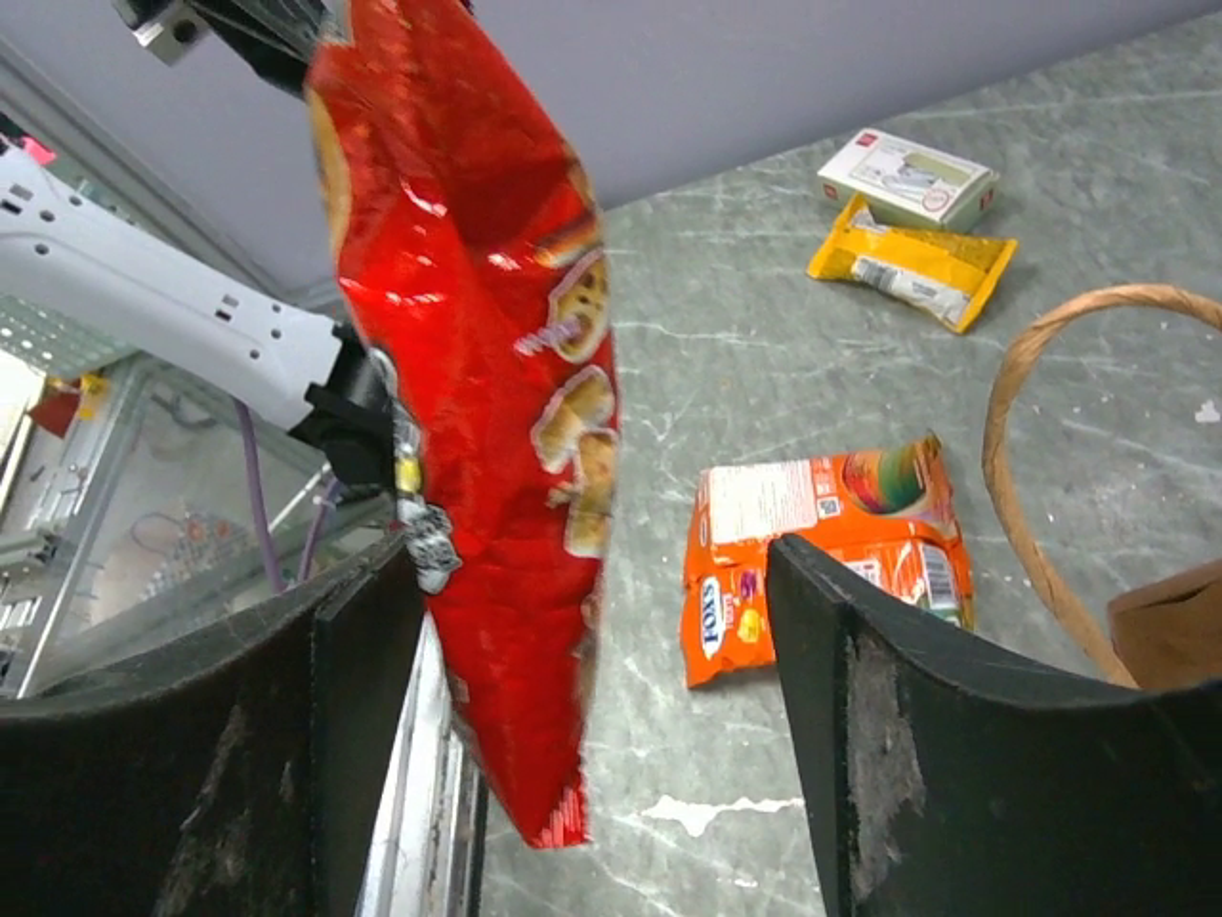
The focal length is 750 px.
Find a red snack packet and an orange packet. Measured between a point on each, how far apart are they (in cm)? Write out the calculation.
Red snack packet: pixel (461, 199), depth ~ 10.6 cm
Orange packet: pixel (875, 507), depth ~ 41.9 cm
Gap in the image plane ~ 17.6 cm
Depth gap = 41.9 - 10.6 = 31.3 cm
Distance = sqrt(gap in the image plane**2 + depth gap**2) = sqrt(17.6**2 + 31.3**2) = 35.9 cm
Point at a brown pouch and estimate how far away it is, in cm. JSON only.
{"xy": [1165, 621], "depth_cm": 18.6}
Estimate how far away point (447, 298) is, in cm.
10.5
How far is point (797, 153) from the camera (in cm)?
63.2
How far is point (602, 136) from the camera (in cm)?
66.6
